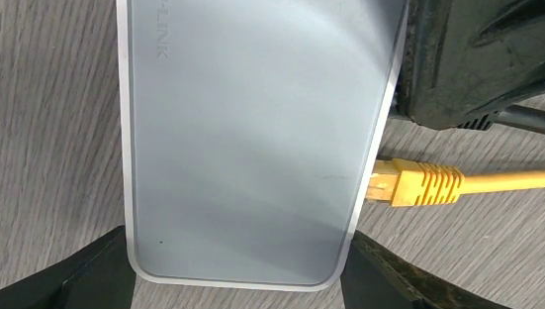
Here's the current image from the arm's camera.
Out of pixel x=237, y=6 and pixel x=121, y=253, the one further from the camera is pixel x=121, y=253.
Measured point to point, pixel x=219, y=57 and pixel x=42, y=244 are 10.2 centimetres apart.
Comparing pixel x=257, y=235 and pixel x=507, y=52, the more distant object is pixel x=257, y=235.
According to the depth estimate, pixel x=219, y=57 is 10.5 centimetres from the camera.
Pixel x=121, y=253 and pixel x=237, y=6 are 7.7 centimetres apart.
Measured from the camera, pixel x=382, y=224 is 16.1 centimetres away.
